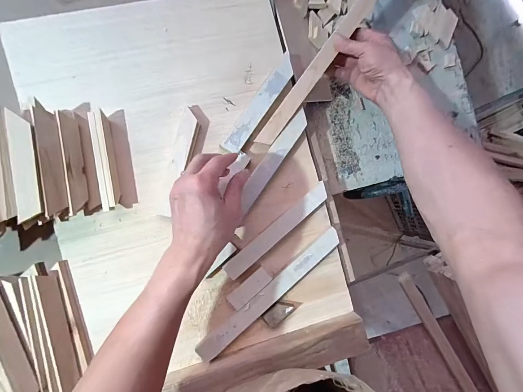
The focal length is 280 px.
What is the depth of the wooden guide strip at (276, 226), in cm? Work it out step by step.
Edge pixels: (226, 274), (325, 188)
Physical size ~ 21.8 cm
Size in the image = sqrt((325 - 226)**2 + (274 - 188)**2) = 131 px
Depth = focal length * physical size / size in the image = 280 * 21.8 / 131 = 46.6 cm
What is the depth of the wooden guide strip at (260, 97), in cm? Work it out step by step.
Edge pixels: (290, 59), (226, 151)
Physical size ~ 18.9 cm
Size in the image = sqrt((290 - 226)**2 + (151 - 59)**2) = 112 px
Depth = focal length * physical size / size in the image = 280 * 18.9 / 112 = 47.2 cm
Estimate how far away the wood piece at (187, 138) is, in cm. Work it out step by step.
Edge pixels: (193, 114), (176, 177)
Physical size ~ 10.6 cm
Size in the image = sqrt((193 - 176)**2 + (177 - 114)**2) = 65 px
Depth = focal length * physical size / size in the image = 280 * 10.6 / 65 = 45.7 cm
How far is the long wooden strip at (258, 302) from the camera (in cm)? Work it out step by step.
Edge pixels: (199, 357), (336, 232)
Physical size ~ 29.8 cm
Size in the image = sqrt((336 - 199)**2 + (357 - 232)**2) = 185 px
Depth = focal length * physical size / size in the image = 280 * 29.8 / 185 = 45.1 cm
